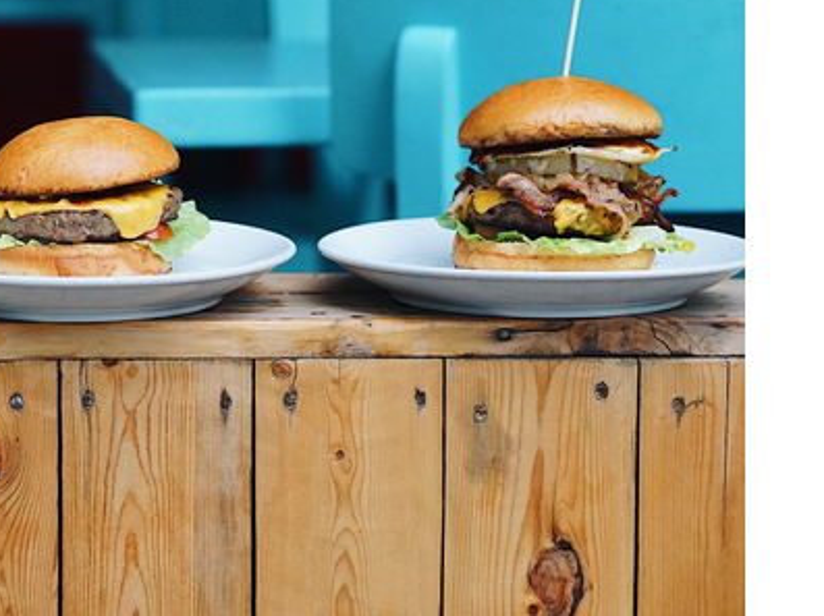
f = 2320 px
**Determine the additional camera distance of the point at [194, 115] over the beef patty @ [67, 225]. Measure in m. Number only.**
0.44

**Determine the additional camera distance of the point at [372, 137] over the point at [144, 316]. Measure in m. Number only.**
0.33

**Determine the additional camera distance of the point at [453, 77] over the white plate @ [73, 295]. Measure in m. Number only.**
0.30

**Measure how far the white plate @ [73, 295] and the top bun @ [559, 115] are from each other. Measure in m. Number only.**
0.30

**what is distance of the top bun @ [559, 115] to the camera
Measure in m. Number only.**
1.32

